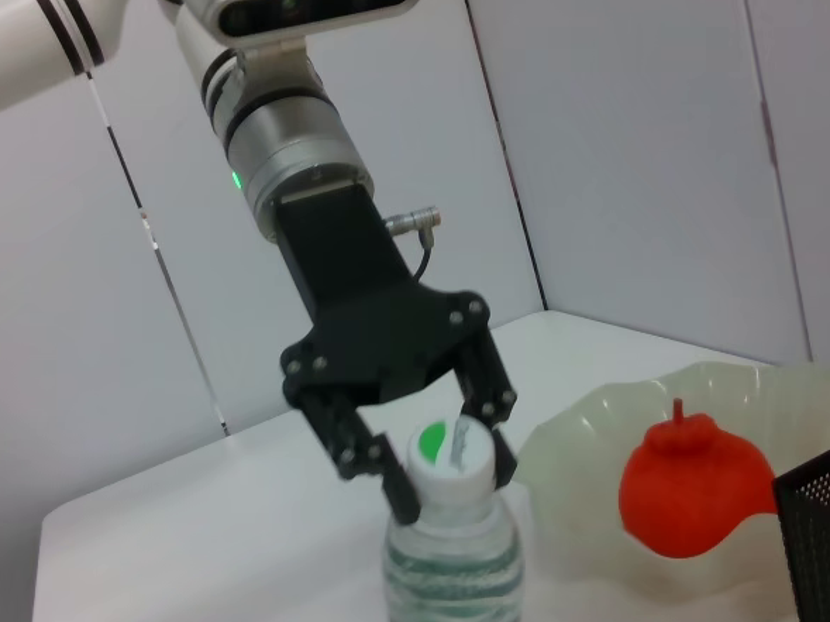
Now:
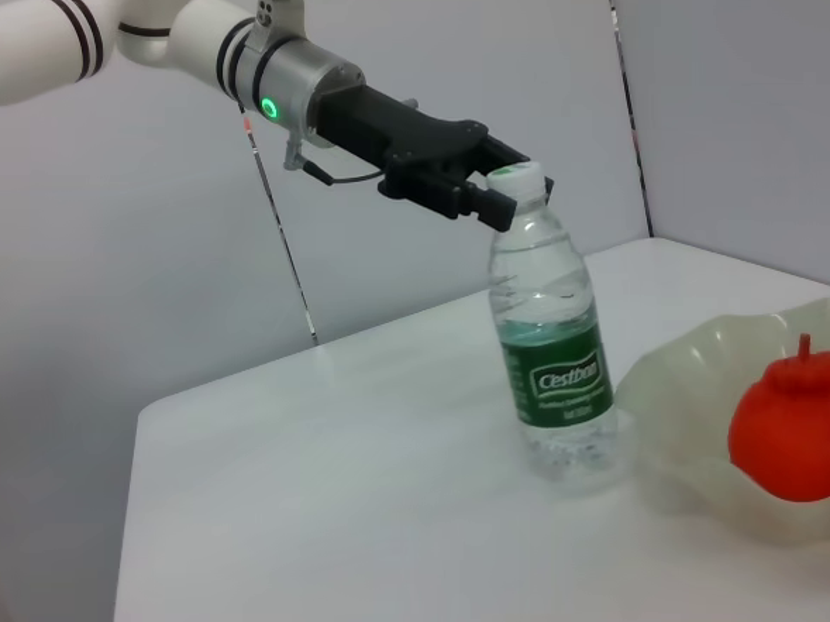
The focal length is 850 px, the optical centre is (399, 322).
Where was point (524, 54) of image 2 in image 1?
[412, 145]
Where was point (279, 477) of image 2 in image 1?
[192, 577]
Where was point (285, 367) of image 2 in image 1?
[195, 461]
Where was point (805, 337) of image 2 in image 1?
[678, 402]
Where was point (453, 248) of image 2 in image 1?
hidden
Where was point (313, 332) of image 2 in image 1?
[223, 422]
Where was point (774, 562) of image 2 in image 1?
[668, 618]
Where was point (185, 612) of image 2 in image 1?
out of view
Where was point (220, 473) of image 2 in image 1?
[130, 578]
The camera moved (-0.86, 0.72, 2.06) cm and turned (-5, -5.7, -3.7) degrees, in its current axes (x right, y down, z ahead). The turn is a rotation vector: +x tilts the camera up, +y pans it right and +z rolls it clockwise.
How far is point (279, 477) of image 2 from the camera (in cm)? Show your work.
In image 1: (192, 577)
Lens distortion: small
Corrected for the turn = (192, 577) rotated by (5, 5.7, 3.7) degrees = (270, 483)
Disparity in x = 270 − 279 = -9 px, too small to triangulate
Estimated depth ≈ 66.2 cm
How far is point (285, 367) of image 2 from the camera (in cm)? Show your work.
In image 1: (195, 461)
Lens distortion: small
Corrected for the turn = (195, 461) rotated by (5, 5.7, 3.7) degrees = (278, 373)
Disparity in x = 278 − 285 = -7 px, too small to triangulate
Estimated depth ≈ 90.4 cm
